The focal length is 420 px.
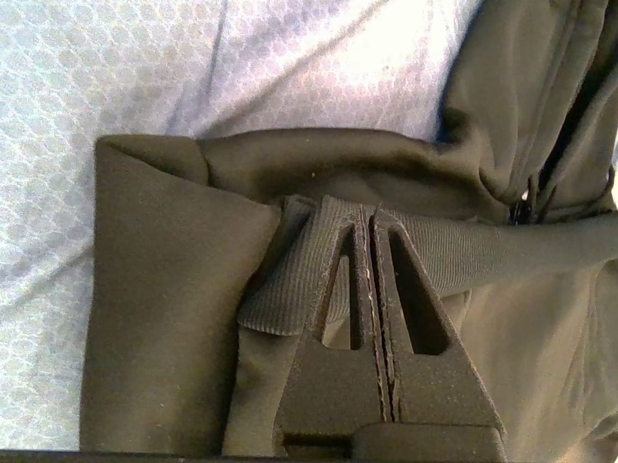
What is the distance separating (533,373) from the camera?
0.320 metres

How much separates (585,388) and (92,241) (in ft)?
1.436

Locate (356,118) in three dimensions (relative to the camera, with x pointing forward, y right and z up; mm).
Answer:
(239, 27, 65)

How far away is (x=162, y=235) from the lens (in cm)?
14.9

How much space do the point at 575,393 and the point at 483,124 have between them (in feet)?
0.934

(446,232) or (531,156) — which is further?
(531,156)

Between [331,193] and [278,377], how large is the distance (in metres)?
0.097

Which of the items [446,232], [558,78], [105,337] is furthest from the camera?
[558,78]

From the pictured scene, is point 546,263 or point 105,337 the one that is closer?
point 105,337

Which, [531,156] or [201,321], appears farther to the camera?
[531,156]

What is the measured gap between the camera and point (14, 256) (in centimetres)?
16.3

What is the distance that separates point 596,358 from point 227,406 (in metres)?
0.371

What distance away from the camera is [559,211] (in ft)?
1.136

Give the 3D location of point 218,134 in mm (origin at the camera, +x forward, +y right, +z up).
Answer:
(193, -41, 44)

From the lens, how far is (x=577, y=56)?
28.6 cm

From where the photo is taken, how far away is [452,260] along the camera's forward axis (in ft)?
0.723

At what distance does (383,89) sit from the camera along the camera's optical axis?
0.245m

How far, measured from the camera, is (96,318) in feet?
0.530

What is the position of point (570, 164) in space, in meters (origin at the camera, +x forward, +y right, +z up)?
(0.342, 0.220, 0.056)

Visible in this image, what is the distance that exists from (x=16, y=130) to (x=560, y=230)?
0.325m

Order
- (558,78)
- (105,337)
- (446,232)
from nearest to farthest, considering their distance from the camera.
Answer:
(105,337) → (446,232) → (558,78)

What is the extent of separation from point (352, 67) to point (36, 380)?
21.1cm

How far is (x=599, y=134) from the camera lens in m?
0.357
